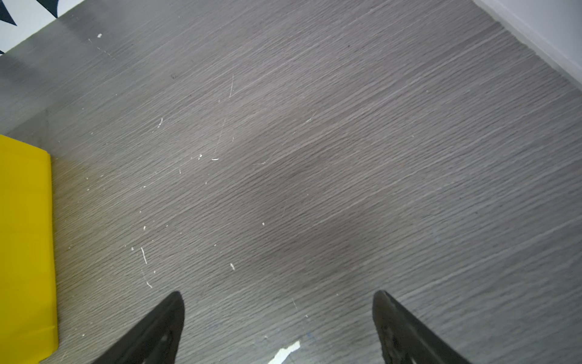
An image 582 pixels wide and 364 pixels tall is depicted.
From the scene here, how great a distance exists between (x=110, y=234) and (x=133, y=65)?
0.197m

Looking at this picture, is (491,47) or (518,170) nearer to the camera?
(518,170)

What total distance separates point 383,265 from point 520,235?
87mm

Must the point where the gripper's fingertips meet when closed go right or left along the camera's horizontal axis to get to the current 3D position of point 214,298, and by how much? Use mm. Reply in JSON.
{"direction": "left", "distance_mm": 57}

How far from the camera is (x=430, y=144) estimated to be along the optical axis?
0.159 m

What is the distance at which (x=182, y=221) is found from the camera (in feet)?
0.618

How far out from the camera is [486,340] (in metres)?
0.123

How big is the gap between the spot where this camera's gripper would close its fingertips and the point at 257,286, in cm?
7.4

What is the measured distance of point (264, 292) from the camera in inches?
6.21

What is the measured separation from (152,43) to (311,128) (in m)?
0.246

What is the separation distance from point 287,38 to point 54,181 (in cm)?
30.9

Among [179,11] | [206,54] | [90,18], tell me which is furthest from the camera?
[90,18]

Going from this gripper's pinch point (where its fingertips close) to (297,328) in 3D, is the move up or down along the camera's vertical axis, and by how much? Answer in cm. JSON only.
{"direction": "down", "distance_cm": 5.0}

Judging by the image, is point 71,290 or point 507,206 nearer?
point 507,206

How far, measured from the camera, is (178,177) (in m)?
0.201

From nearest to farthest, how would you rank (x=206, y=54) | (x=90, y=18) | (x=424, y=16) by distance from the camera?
(x=424, y=16)
(x=206, y=54)
(x=90, y=18)

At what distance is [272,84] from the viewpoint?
205 mm

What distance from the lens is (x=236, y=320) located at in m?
0.157

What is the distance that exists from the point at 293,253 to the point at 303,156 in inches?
3.01

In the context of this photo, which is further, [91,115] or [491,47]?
[91,115]

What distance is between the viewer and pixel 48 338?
18.2cm

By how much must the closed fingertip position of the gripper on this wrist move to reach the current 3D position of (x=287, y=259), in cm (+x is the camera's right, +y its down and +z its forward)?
(0.3, 0.8, 6.5)

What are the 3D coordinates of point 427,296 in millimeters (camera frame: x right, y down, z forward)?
(94, 72, 134)

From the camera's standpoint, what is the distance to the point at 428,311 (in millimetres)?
132

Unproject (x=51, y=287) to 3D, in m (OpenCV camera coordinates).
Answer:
(-0.229, 0.099, 0.199)

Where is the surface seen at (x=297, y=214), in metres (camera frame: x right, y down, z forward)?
(0.009, 0.027, 0.167)

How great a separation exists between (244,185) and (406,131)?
14.2 centimetres
